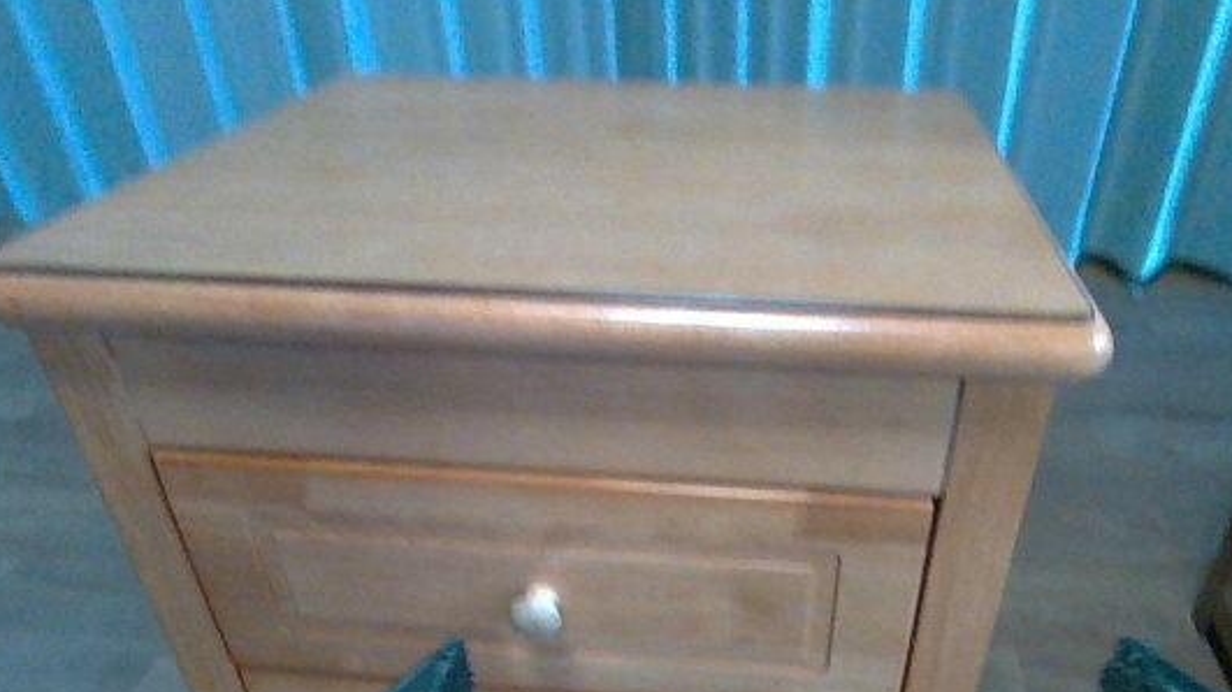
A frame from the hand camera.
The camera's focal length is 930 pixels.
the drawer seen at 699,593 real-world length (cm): 37
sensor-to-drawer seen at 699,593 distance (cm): 46
